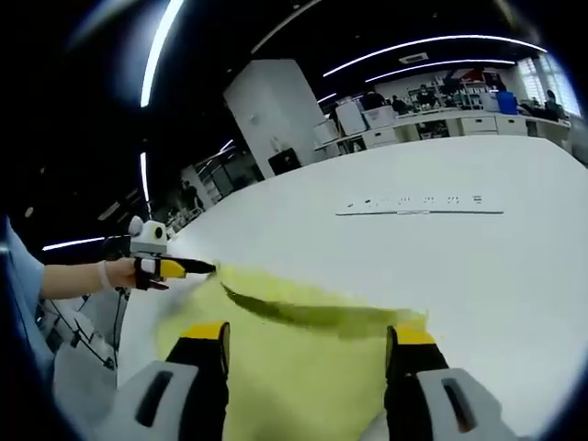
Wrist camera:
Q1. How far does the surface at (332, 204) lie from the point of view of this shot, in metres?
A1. ~0.409 m

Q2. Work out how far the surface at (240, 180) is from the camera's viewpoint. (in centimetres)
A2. ~528.8 cm

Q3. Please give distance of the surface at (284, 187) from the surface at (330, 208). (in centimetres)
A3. ~43.7 cm

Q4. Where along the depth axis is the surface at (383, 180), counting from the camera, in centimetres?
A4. ~41.0 cm

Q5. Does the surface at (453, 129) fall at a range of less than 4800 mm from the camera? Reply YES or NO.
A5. YES

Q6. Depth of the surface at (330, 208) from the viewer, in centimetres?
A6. ~39.9 cm

